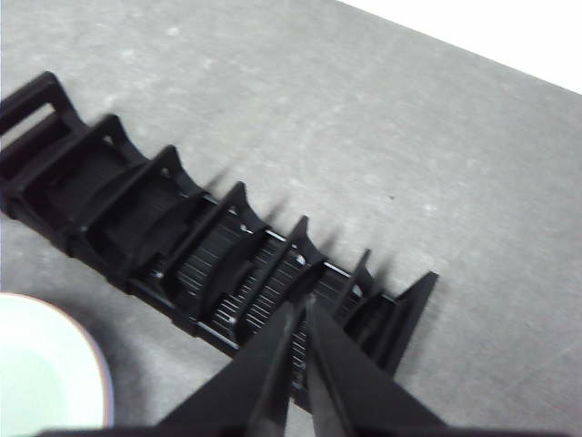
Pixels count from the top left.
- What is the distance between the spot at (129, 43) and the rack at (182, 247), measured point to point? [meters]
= 0.37
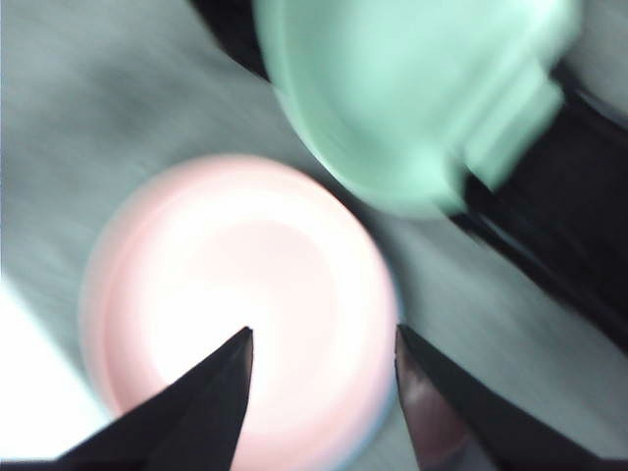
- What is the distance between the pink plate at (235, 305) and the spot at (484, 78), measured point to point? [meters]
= 0.22
